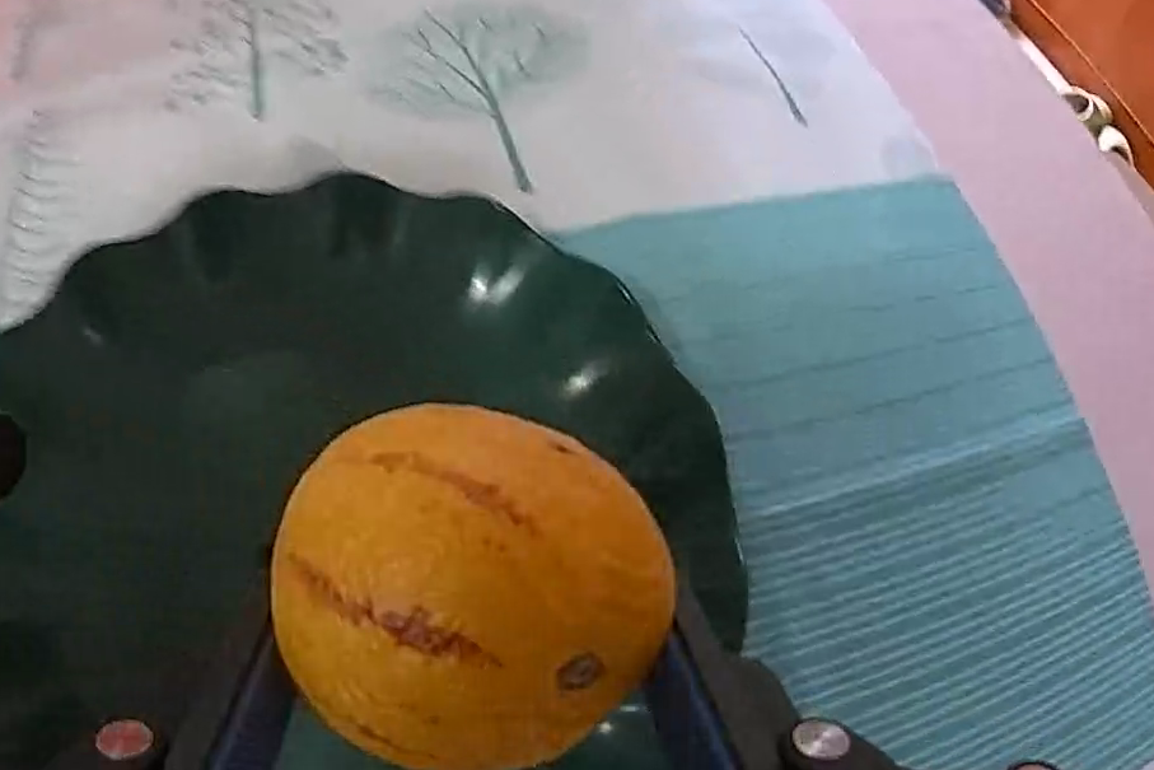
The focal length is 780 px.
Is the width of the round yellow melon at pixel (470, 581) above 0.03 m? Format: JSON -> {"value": true}
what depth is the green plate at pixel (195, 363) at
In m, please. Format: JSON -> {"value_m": 0.231}
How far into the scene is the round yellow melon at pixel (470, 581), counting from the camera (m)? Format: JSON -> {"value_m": 0.081}
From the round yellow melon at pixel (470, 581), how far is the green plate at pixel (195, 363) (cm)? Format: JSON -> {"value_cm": 17.5}
